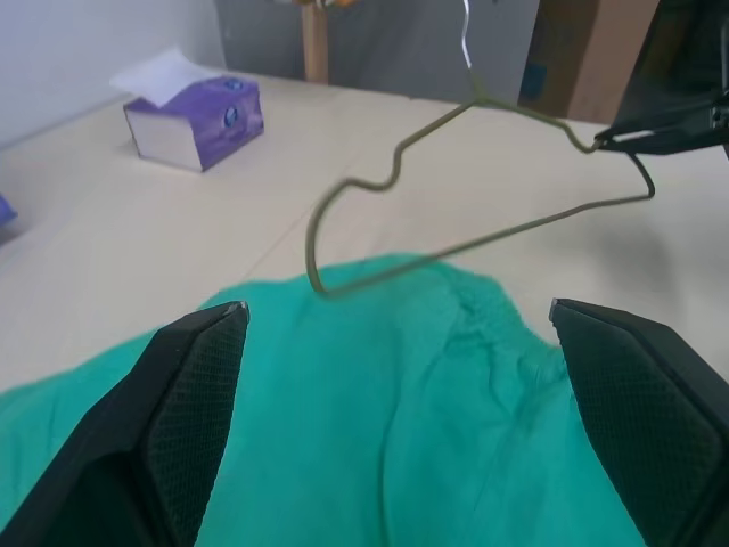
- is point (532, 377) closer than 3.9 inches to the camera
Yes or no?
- No
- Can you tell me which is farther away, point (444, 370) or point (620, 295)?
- Point (620, 295) is deeper.
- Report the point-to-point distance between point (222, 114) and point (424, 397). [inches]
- Roughly 15 inches in a straight line.
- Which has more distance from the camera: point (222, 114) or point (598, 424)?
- It's point (222, 114).
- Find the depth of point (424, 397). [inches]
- The depth is 9 inches.
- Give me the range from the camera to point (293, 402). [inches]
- 10 inches or so.
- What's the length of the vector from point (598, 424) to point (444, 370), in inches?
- I'd say 7 inches.
